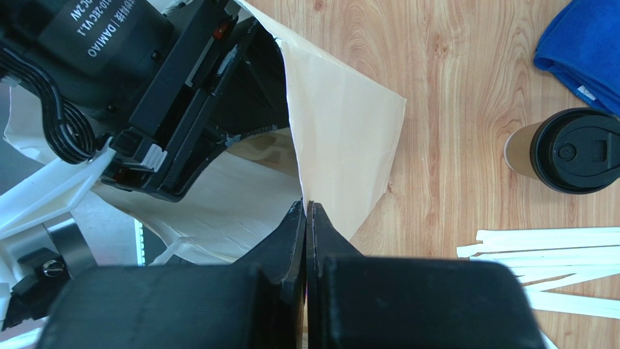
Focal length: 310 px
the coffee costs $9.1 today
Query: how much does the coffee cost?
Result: $9.1
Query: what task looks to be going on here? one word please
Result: bagging
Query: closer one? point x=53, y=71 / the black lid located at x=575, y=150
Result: point x=53, y=71
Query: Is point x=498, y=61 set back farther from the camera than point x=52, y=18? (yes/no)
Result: yes
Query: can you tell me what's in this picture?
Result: a black robot arm is at an open paper bag on a wood-grain table, with a lidded cup, a blue cloth and some white strips off to the right.
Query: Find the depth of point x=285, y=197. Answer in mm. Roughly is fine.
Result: 392 mm
